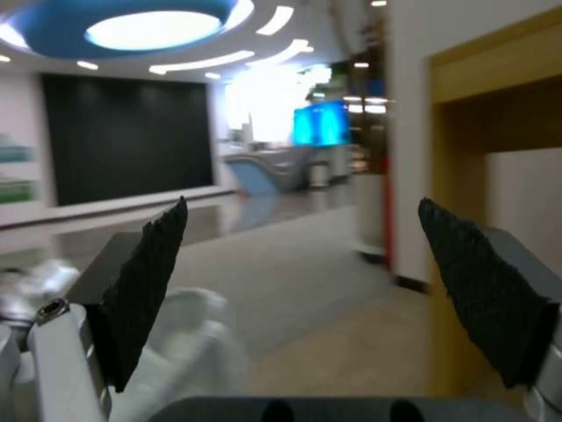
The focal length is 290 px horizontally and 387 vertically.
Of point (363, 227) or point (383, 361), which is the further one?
point (363, 227)

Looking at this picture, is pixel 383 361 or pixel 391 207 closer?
pixel 383 361

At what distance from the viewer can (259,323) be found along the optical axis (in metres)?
1.43

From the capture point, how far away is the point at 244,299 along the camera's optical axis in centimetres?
169.1

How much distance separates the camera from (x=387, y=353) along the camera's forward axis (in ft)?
3.59

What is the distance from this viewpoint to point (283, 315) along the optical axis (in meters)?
1.48

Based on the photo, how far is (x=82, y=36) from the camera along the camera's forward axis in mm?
4936

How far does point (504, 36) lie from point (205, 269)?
210.6 centimetres

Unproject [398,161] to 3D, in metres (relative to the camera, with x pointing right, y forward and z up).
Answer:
(0.646, 1.575, 0.215)

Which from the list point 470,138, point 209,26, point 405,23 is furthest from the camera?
point 209,26

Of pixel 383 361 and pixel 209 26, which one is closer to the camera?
pixel 383 361

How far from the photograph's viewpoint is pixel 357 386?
0.96 meters

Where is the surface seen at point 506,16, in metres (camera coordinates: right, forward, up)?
(0.890, 1.116, 0.585)

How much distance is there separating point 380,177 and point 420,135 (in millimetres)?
463

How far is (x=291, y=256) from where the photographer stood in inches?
93.12

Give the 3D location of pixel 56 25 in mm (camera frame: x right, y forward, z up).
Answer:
(-3720, 4614, 2316)

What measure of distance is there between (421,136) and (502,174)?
0.37 meters

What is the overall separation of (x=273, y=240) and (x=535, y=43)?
8.113 ft

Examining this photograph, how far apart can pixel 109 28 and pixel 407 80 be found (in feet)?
17.12

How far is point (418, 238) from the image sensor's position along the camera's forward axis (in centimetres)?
150.0

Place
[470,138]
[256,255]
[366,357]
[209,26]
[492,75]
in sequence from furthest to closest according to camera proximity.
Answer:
[209,26] > [256,255] > [366,357] > [470,138] > [492,75]

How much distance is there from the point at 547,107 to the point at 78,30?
20.189 ft

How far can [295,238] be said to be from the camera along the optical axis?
2.93 metres
